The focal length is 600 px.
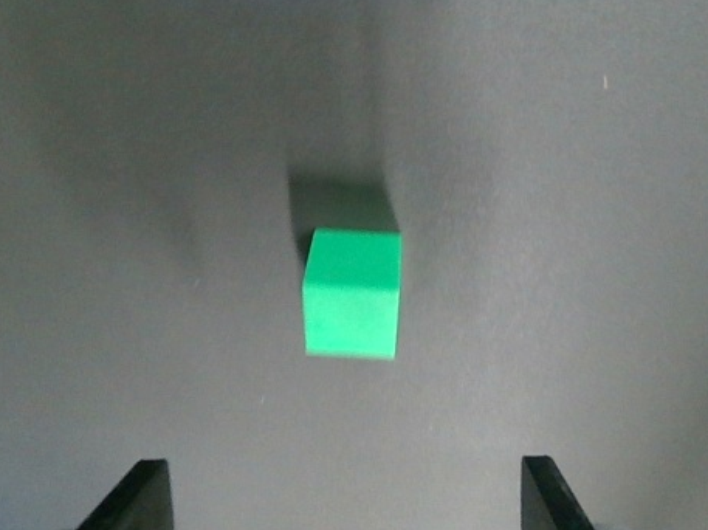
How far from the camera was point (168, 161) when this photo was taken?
0.23 meters

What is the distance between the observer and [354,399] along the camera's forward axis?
0.30 m

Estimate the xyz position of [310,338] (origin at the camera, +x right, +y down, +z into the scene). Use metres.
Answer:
(-0.016, 0.029, 0.234)

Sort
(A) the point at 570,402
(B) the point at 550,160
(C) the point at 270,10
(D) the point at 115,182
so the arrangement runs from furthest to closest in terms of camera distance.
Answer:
(A) the point at 570,402 > (D) the point at 115,182 > (B) the point at 550,160 > (C) the point at 270,10

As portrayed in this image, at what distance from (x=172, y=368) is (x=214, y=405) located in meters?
0.03

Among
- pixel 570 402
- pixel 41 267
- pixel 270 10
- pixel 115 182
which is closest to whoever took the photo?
pixel 270 10

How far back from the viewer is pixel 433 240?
238mm

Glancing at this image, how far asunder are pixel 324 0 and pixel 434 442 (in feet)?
0.76

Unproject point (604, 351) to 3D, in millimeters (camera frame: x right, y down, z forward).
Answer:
(115, 39, 269)

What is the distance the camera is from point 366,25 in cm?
18.7

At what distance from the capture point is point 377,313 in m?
0.22

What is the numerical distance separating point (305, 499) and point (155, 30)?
0.28 m

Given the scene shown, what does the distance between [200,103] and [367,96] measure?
0.06 metres

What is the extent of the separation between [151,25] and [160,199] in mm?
67

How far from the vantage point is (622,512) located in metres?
0.35

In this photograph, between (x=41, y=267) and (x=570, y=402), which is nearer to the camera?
(x=41, y=267)

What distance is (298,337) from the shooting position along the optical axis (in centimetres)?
27.9

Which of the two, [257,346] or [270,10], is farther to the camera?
[257,346]

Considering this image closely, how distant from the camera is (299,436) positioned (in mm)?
329

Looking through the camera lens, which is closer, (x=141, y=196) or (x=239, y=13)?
(x=239, y=13)

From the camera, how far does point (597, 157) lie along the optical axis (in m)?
0.21

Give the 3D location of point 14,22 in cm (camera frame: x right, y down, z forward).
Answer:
(-10.8, -7.7, 19.7)

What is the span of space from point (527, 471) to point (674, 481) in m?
0.25
